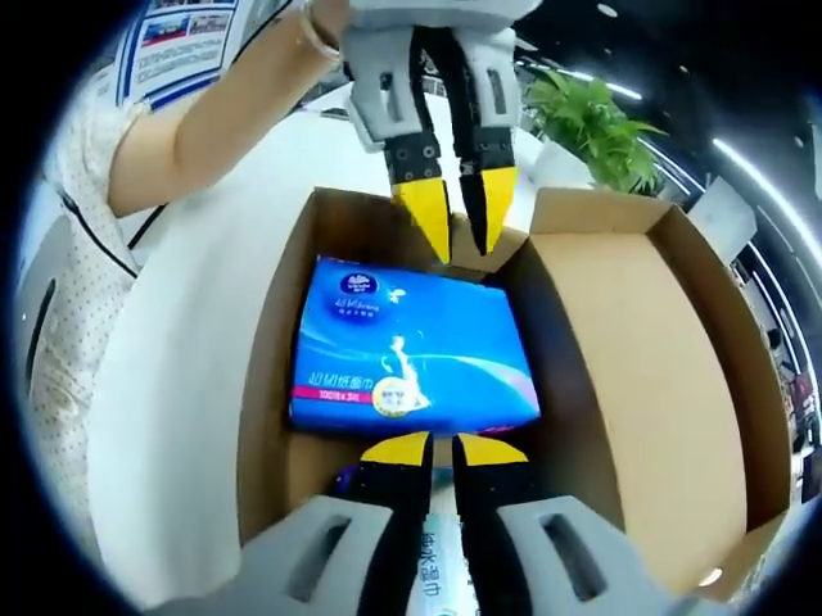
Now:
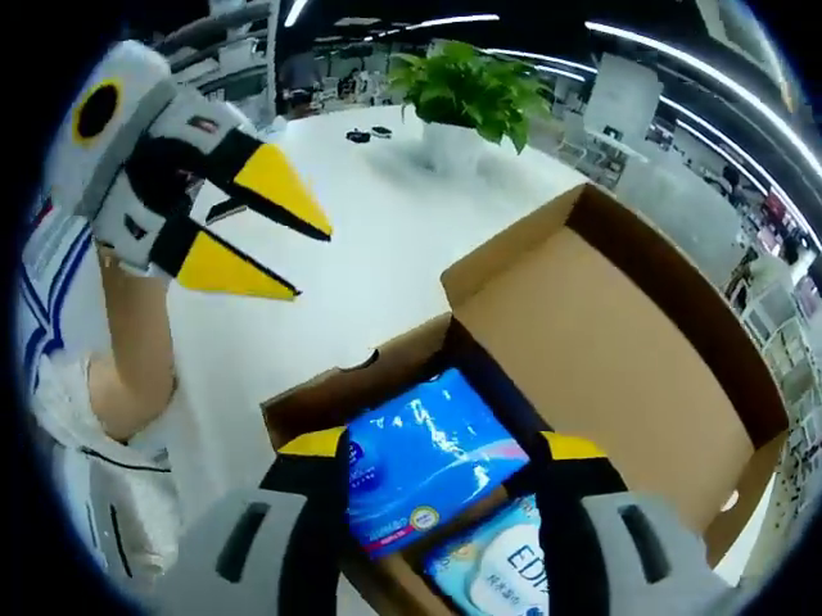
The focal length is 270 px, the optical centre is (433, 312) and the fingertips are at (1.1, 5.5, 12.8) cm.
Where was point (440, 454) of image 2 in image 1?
[455, 341]
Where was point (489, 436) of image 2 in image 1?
[512, 361]
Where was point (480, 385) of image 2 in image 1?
[520, 319]
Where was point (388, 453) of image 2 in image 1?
[402, 305]
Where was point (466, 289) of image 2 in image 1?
[550, 224]
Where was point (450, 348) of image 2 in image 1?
[505, 272]
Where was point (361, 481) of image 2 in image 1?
[353, 313]
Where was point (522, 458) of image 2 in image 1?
[533, 407]
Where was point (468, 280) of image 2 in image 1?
[555, 216]
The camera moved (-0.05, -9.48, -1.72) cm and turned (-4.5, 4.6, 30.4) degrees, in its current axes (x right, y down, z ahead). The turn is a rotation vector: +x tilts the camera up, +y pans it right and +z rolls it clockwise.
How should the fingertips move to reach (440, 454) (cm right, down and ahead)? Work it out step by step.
In image 1: (455, 341)
Lens distortion: too large to triangulate
Depth by eye ≈ 16.1 cm
Right of the camera ≈ 0.5 cm
Down from the camera ≈ 9.4 cm
From the fingertips = (right, down, depth) - fingertips = (0.5, 9.4, 16.1) - (1.1, 5.5, 12.8) = (-0.6, 3.9, 3.3) cm
Between the fingers? no
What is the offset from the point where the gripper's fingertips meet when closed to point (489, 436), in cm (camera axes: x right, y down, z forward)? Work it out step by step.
In image 1: (512, 361)
Lens distortion: too large to triangulate
Depth by eye ≈ 17.1 cm
Right of the camera ≈ 4.0 cm
Down from the camera ≈ 8.7 cm
From the fingertips = (right, down, depth) - fingertips = (4.0, 8.7, 17.1) - (1.1, 5.5, 12.8) = (2.9, 3.2, 4.3) cm
Between the fingers? no
